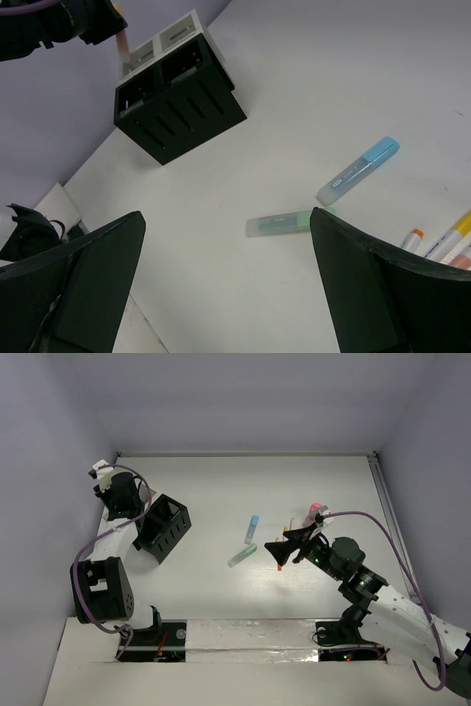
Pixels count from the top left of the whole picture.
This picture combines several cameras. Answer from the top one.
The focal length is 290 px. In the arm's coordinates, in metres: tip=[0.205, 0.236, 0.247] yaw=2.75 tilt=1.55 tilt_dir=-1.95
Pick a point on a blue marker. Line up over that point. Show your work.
Blue marker: at (358, 170)
Spot straight below the gripper: (325, 313)
Offset right in the picture ≈ 0.076 m
Offset up in the picture ≈ 0.151 m
Picture right, in the arm's axes = (cos(yaw), sin(yaw)) = (cos(2.75), sin(2.75)) = (-0.924, 0.382)
Picture up, in the arm's axes = (-sin(yaw), cos(yaw)) = (-0.382, -0.924)
Move = offset right * picture right + offset up * picture up = 0.076 * (-0.924, 0.382) + 0.151 * (-0.382, -0.924) = (-0.128, -0.110) m
Target = tip + move = (0.205, 0.236) + (-0.128, -0.110) = (0.077, 0.126) m
Distance to move = sqrt((-0.128)^2 + (-0.110)^2) = 0.169 m
Lined up already (within 0.02 m)? 0.169 >= 0.02, so no
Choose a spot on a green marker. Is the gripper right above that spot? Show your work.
Green marker: at (287, 223)
Spot straight below the gripper: (325, 313)
Offset right in the picture ≈ -0.023 m
Offset up in the picture ≈ 0.104 m
Picture right, in the arm's axes = (cos(yaw), sin(yaw)) = (cos(2.75), sin(2.75)) = (-0.924, 0.382)
Picture up, in the arm's axes = (-sin(yaw), cos(yaw)) = (-0.382, -0.924)
Move = offset right * picture right + offset up * picture up = -0.023 * (-0.924, 0.382) + 0.104 * (-0.382, -0.924) = (-0.018, -0.105) m
Target = tip + move = (0.205, 0.236) + (-0.018, -0.105) = (0.187, 0.131) m
Distance to move = sqrt((-0.018)^2 + (-0.105)^2) = 0.107 m
Lined up (within 0.02 m)? 0.107 >= 0.02, so no
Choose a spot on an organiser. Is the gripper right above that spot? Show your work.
Organiser: at (179, 107)
Spot straight below the gripper: (325, 313)
Offset right in the picture ≈ -0.148 m
Offset up in the picture ≈ 0.299 m
Picture right, in the arm's axes = (cos(yaw), sin(yaw)) = (cos(2.75), sin(2.75)) = (-0.924, 0.382)
Picture up, in the arm's axes = (-sin(yaw), cos(yaw)) = (-0.382, -0.924)
Move = offset right * picture right + offset up * picture up = -0.148 * (-0.924, 0.382) + 0.299 * (-0.382, -0.924) = (0.023, -0.333) m
Target = tip + move = (0.205, 0.236) + (0.023, -0.333) = (0.228, -0.097) m
Distance to move = sqrt(0.023^2 + (-0.333)^2) = 0.334 m
Lined up (within 0.02 m)? 0.334 >= 0.02, so no
